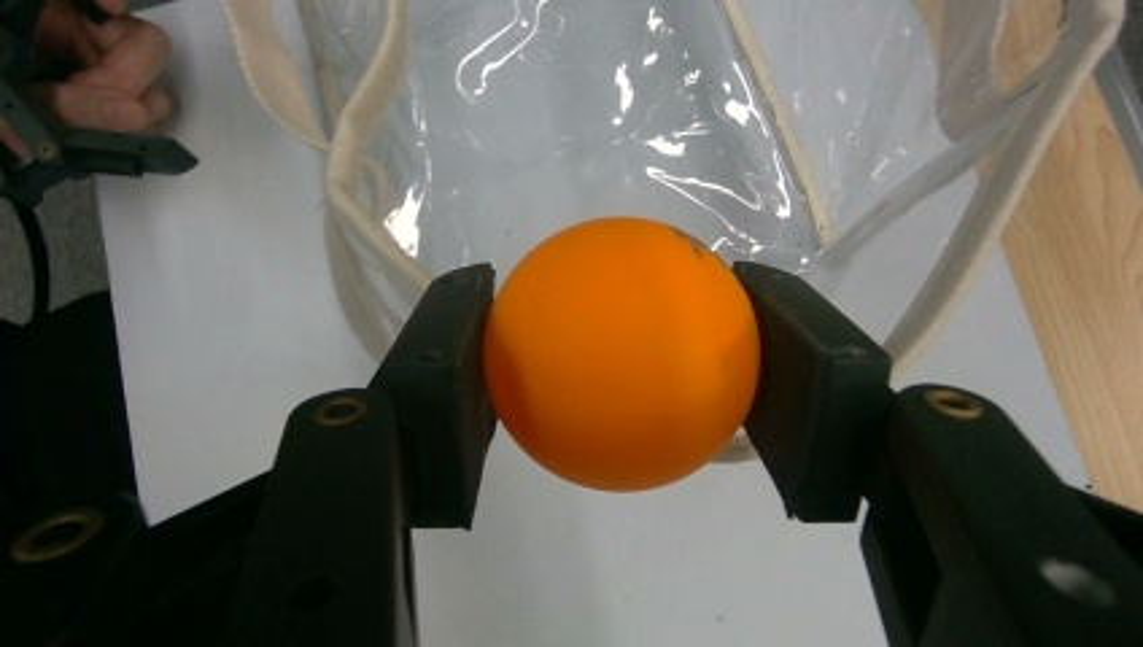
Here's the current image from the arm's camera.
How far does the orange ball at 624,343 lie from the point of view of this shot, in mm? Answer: Looks like 84 mm.
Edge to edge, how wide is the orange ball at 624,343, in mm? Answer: About 42 mm across.
